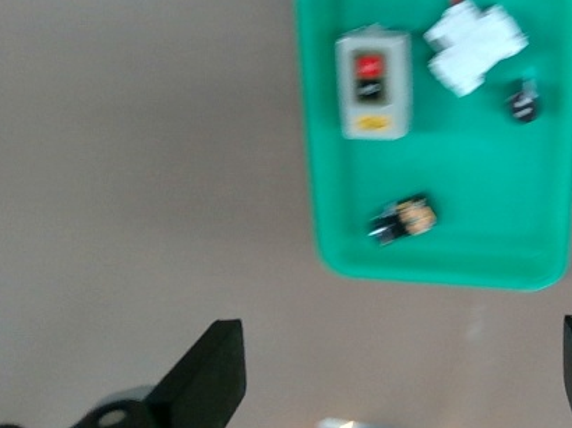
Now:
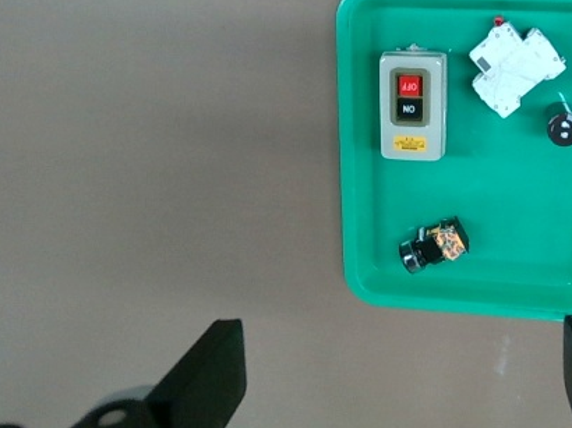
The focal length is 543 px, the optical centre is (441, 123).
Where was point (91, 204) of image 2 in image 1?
[71, 183]
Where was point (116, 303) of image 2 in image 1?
[103, 277]
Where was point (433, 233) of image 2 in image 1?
[403, 207]
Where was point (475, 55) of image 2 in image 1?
[437, 32]
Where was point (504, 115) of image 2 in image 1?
[468, 90]
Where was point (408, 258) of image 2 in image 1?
[379, 232]
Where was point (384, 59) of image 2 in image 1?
[343, 40]
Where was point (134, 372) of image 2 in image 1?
[126, 341]
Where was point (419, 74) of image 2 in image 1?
[379, 55]
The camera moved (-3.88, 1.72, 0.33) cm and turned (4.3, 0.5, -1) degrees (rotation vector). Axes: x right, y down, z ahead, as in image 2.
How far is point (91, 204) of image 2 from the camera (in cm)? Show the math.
Same point in image 1: (71, 183)
Lens distortion: small
Corrected for the turn = (71, 183) rotated by (-4.3, -0.5, 1) degrees = (59, 219)
Parallax in x = 59 - 91 = -32 px
Pixels from centre = 59 - 441 = -382 px
Depth = (focal length · move right - pixels from centre · move ahead) / parallax = (543 · (-3.88) - (-382) · 0.33) / (-32) = (-2106.84 - (-126.06)) / (-32) = -1980.78 / (-32) = 61.9 cm
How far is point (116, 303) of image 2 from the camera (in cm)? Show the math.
Same point in image 1: (103, 277)
Lens distortion: small
Corrected for the turn = (103, 277) rotated by (-4.3, -0.5, 1) degrees = (85, 317)
Parallax in x = 85 - 116 = -31 px
Pixels from centre = 85 - 441 = -356 px
Depth = (focal length · move right - pixels from centre · move ahead) / parallax = (543 · (-3.88) - (-356) · 0.33) / (-31) = (-2106.84 - (-117.48)) / (-31) = -1989.36 / (-31) = 64.2 cm
